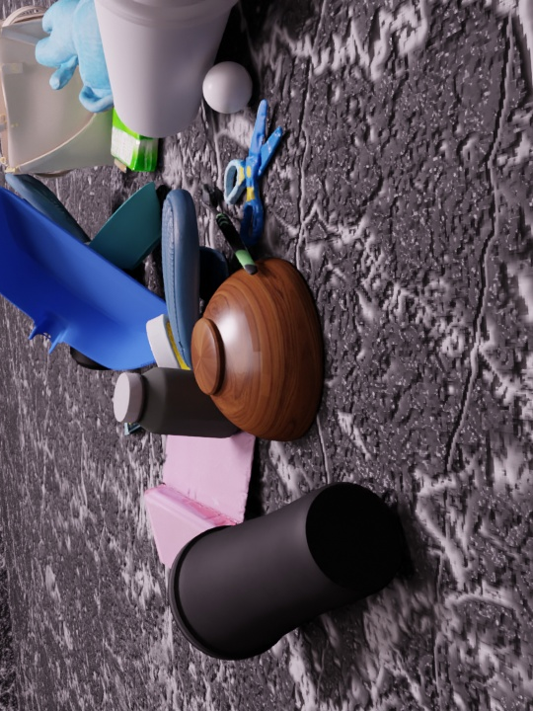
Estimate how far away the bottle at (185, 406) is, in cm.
80.5
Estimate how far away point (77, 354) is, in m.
1.081
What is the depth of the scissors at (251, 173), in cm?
73.9
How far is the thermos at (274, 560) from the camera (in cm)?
65.6
